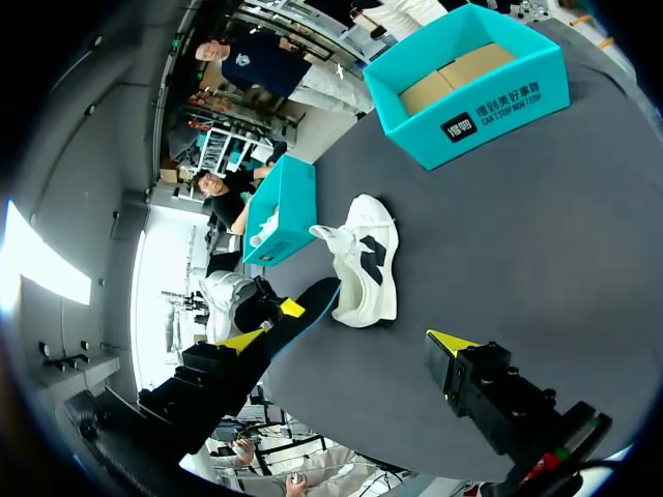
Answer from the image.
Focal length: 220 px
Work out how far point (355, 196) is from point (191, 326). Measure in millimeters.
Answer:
Approx. 4409 millimeters.
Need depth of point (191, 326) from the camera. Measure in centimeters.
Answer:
Approx. 329.4 centimeters.
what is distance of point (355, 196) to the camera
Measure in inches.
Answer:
Approx. 22.5 inches.
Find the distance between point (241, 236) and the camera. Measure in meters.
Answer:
Approx. 1.513 meters.
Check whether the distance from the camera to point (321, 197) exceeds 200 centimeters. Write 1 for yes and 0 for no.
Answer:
0
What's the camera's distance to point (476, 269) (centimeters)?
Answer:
Approx. 31.4 centimeters.
